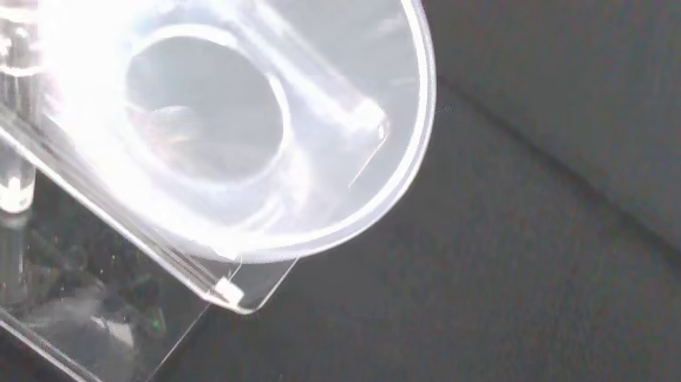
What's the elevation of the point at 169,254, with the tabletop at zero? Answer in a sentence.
Its height is 18.5 centimeters.
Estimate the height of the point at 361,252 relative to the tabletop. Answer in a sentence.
It's 0.0 centimeters up.
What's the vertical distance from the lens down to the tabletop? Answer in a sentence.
The camera is at 36.2 centimeters.
